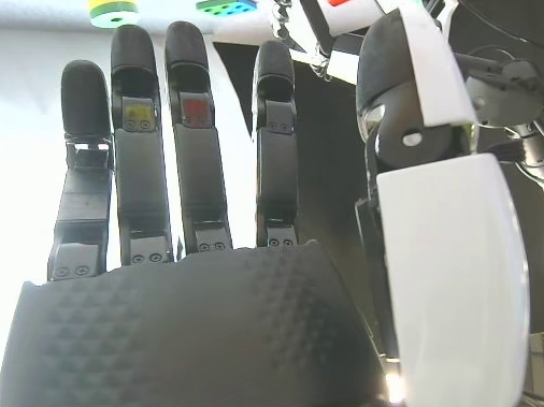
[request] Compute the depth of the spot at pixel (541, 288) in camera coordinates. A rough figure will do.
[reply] ~40 inches
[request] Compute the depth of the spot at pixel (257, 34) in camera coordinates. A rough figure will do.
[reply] ~31 inches
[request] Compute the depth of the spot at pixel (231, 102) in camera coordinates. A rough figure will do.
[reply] ~26 inches
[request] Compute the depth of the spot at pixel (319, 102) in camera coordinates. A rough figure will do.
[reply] ~39 inches
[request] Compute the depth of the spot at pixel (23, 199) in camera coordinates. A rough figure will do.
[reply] ~15 inches
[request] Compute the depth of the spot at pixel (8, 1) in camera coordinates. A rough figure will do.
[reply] ~14 inches
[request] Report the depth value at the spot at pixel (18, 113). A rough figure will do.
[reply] ~15 inches
